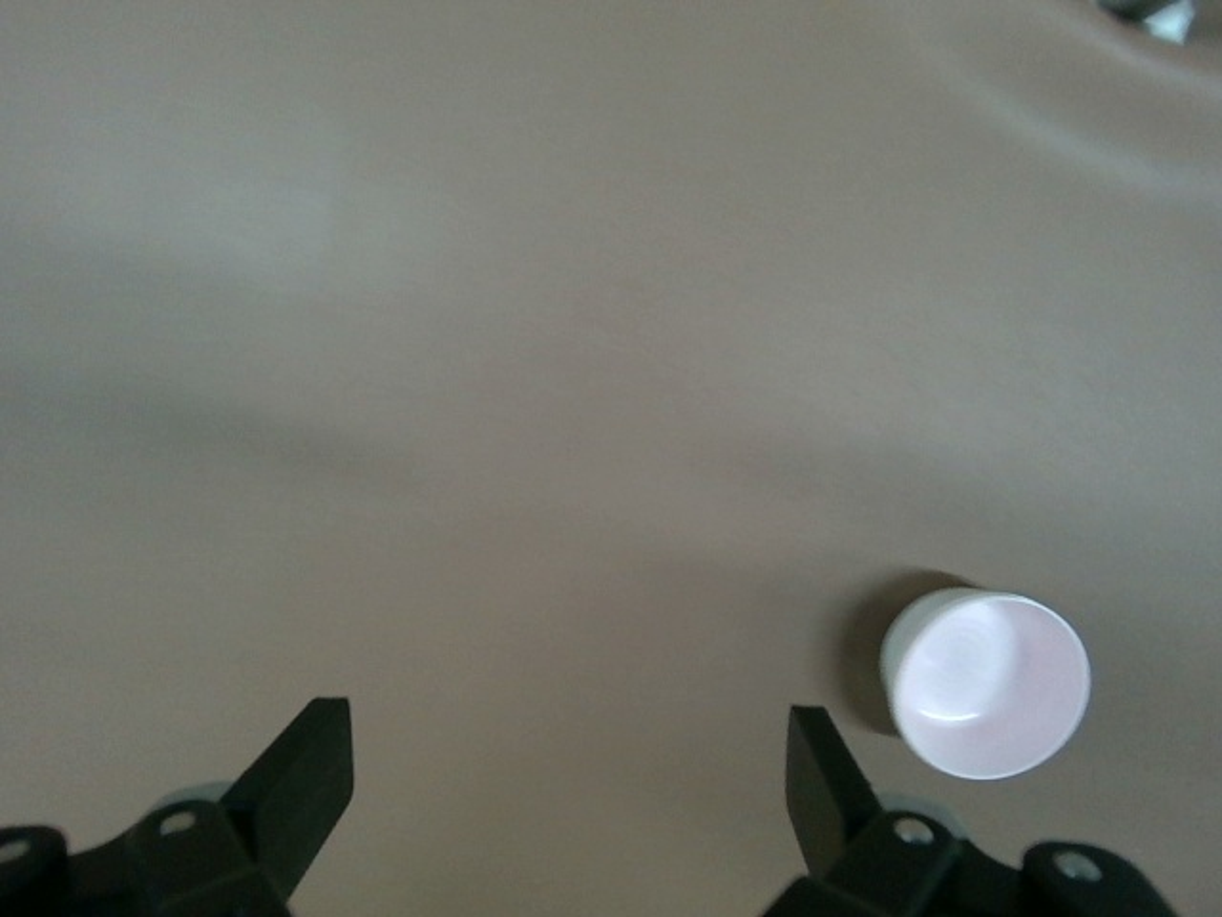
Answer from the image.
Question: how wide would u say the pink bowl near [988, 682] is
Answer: About 131 millimetres.

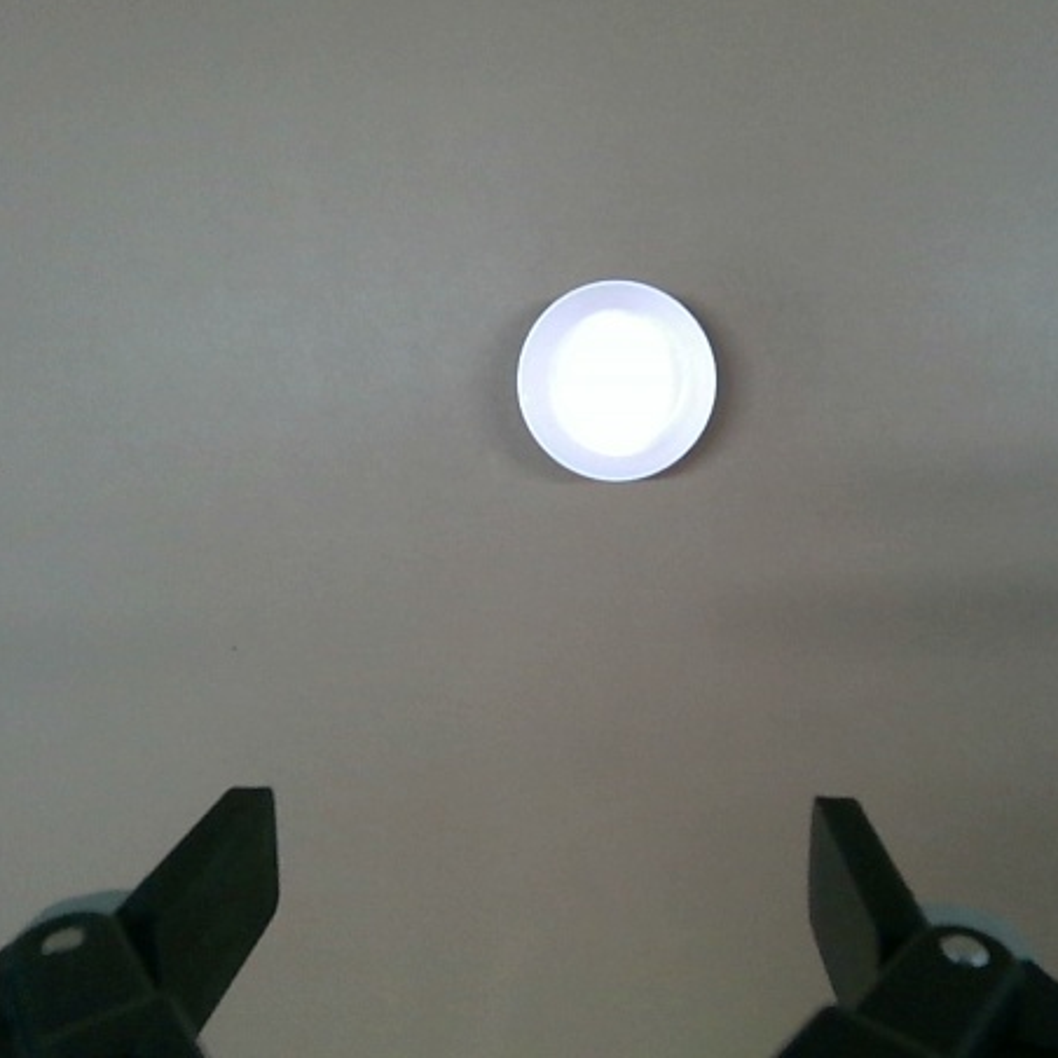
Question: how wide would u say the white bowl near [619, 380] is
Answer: About 124 millimetres.

